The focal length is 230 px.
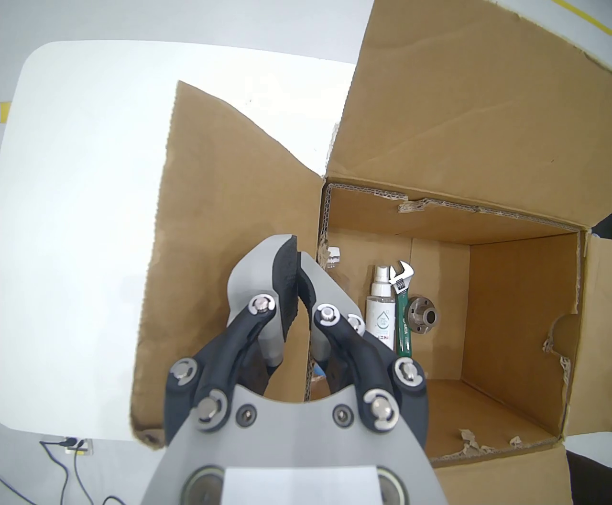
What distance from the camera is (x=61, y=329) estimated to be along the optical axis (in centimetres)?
29.1

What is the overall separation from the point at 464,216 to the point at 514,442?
242 mm

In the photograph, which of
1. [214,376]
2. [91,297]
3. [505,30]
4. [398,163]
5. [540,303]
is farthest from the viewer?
[91,297]

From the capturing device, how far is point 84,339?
29.5 cm

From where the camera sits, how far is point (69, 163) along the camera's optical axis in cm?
30.2

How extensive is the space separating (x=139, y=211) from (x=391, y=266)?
0.379m

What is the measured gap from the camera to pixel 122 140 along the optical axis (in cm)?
31.5

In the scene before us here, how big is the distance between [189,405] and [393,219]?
0.875 ft

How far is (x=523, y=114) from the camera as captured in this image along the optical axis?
5.60 inches

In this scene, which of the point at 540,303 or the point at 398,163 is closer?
the point at 398,163

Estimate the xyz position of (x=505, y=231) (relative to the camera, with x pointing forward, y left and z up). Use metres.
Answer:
(0.267, -0.255, 0.028)

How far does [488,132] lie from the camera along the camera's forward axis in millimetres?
153

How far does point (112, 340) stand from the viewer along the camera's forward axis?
30.0cm

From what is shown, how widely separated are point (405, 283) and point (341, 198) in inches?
8.15

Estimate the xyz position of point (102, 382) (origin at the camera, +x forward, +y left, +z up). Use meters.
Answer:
(0.294, 0.269, -0.177)

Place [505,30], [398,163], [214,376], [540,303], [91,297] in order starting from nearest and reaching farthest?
1. [214,376]
2. [505,30]
3. [398,163]
4. [540,303]
5. [91,297]

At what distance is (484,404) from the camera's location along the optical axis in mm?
290

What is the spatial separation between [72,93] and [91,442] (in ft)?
3.870

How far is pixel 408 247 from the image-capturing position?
361mm

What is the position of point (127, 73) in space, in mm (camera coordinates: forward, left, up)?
(320, 258, 275)

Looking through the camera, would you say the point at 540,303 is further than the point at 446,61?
Yes

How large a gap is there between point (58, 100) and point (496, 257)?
69.9 centimetres

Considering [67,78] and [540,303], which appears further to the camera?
[67,78]
